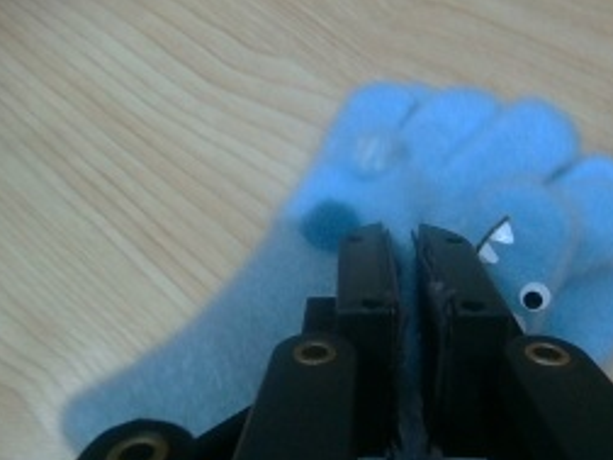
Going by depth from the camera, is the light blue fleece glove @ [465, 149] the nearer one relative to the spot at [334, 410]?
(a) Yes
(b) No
(b)
